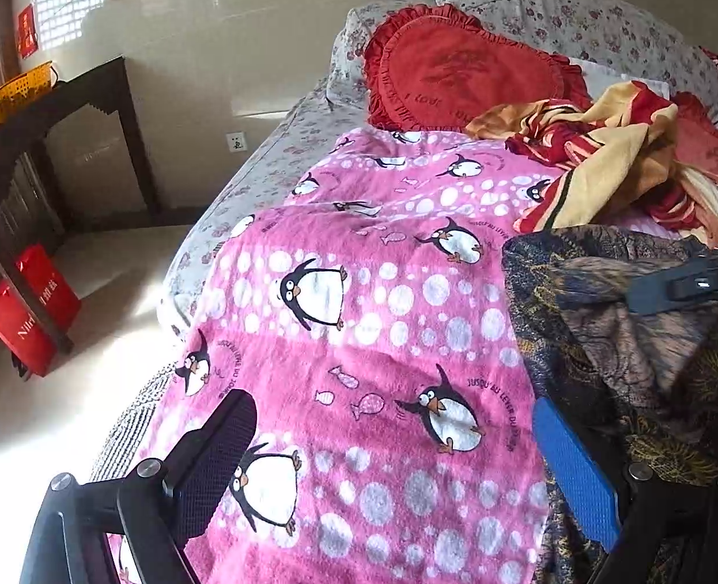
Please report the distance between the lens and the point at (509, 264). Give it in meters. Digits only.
0.218
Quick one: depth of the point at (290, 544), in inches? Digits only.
5.7
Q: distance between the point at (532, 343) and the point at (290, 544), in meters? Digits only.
0.177
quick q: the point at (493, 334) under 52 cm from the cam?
Yes
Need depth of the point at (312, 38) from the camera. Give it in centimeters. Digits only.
92.1
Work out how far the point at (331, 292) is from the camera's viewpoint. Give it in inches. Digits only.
10.0
